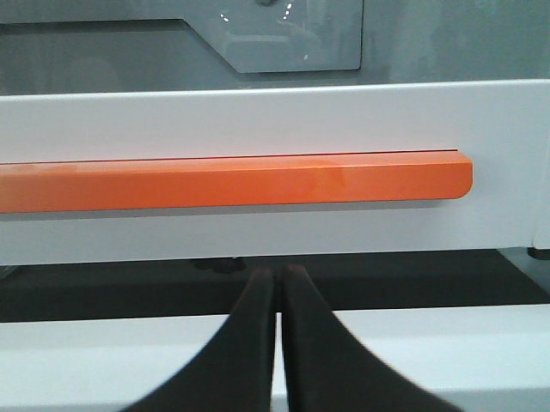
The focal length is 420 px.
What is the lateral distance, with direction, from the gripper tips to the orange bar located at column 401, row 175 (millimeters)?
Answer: right by 68 millimeters
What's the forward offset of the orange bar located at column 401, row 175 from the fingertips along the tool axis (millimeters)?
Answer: roughly 113 millimeters
